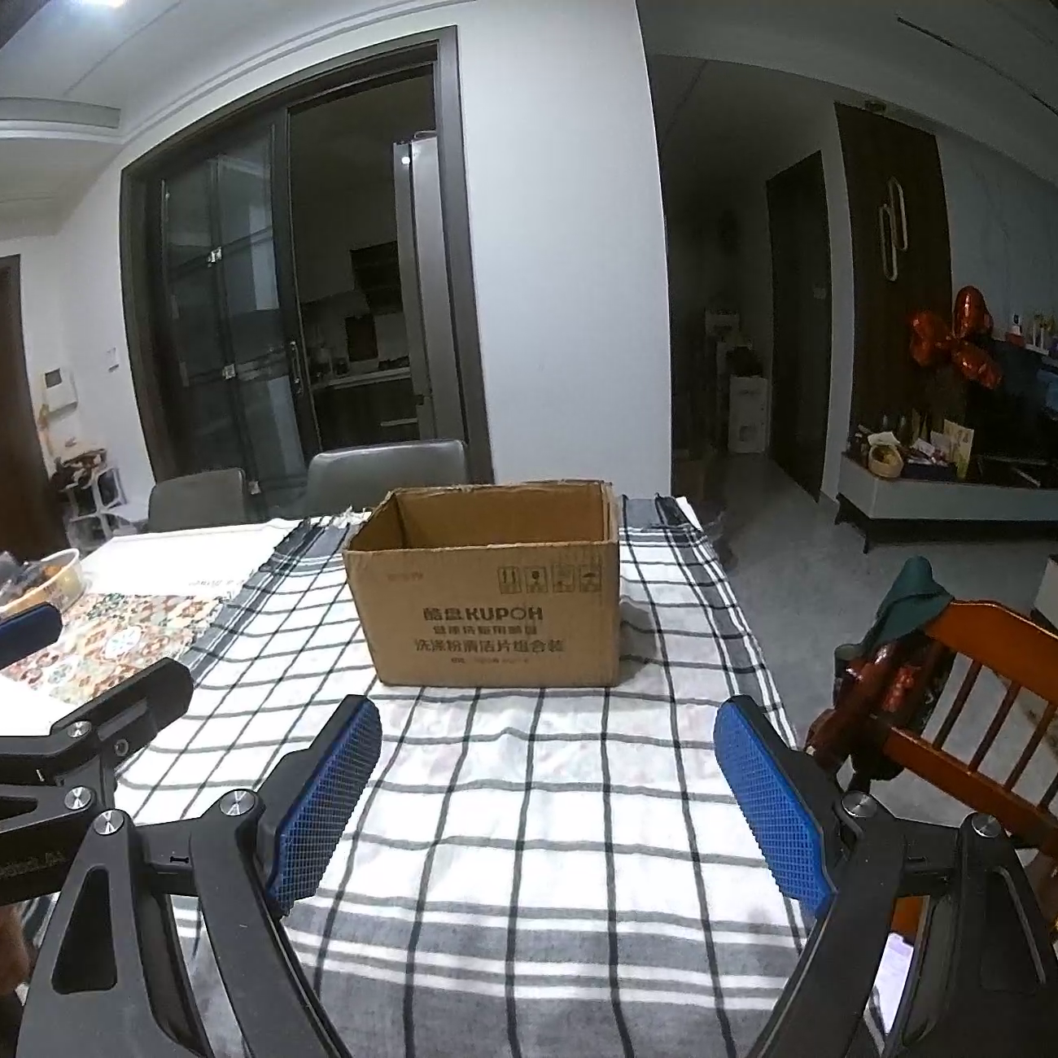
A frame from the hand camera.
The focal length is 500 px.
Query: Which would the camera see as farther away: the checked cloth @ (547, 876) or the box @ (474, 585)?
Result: box
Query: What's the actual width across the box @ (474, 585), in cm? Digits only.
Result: 23.2
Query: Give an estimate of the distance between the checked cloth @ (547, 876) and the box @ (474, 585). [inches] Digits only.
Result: 9.1
